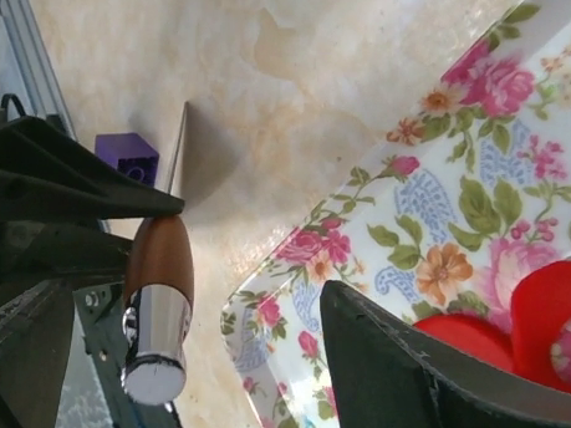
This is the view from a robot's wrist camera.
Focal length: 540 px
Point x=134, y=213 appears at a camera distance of 212 millimeters.
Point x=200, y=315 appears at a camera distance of 351 millimeters.
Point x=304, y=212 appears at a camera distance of 267 millimeters.
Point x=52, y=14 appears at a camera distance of 481 millimeters.
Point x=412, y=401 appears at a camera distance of 87 millimeters.
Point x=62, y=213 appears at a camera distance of 192 millimeters.
